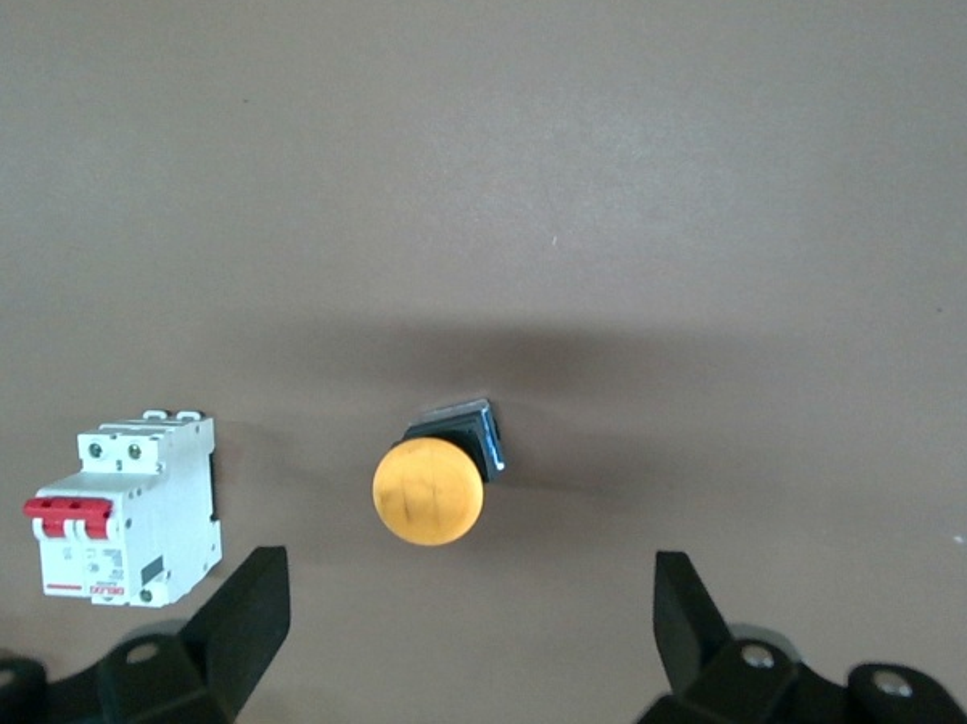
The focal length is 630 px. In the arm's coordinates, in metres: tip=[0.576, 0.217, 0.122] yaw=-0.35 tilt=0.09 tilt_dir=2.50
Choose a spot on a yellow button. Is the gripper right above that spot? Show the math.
Yellow button: at (427, 486)
Where the gripper would land: (516, 443)
Error right in the picture ≈ -0.025 m
Error up in the picture ≈ 0.005 m (measured in the arm's xy plane; from this camera angle, the point appears below the landing spot)
Picture right, in the arm's axes = (cos(yaw), sin(yaw)) = (cos(-0.35), sin(-0.35)) = (0.939, -0.343)
Picture up, in the arm's axes = (-sin(yaw), cos(yaw)) = (0.343, 0.939)
Move = error right × picture right + error up × picture up = -0.025 × (0.939, -0.343) + 0.005 × (0.343, 0.939) = (-0.022, 0.013) m
Target = tip + move = (0.576, 0.217) + (-0.022, 0.013) = (0.554, 0.230) m
Distance to move = √((-0.022)² + 0.013²) = 0.026 m
Lined up (within 0.02 m)? 0.026 ≥ 0.02, so no
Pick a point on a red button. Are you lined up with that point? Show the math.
Red button: at (52, 510)
Where the gripper would land: (516, 443)
Error right in the picture ≈ -0.172 m
Error up in the picture ≈ -0.010 m
Picture right, in the arm's axes = (cos(yaw), sin(yaw)) = (cos(-0.35), sin(-0.35)) = (0.939, -0.343)
Picture up, in the arm's axes = (-sin(yaw), cos(yaw)) = (0.343, 0.939)
Move = error right × picture right + error up × picture up = -0.172 × (0.939, -0.343) + (-0.010) × (0.343, 0.939) = (-0.165, 0.050) m
Target = tip + move = (0.576, 0.217) + (-0.165, 0.050) = (0.411, 0.267) m
Distance to move = √((-0.165)² + 0.050²) = 0.172 m
Lined up (within 0.02 m)? 0.172 ≥ 0.02, so no
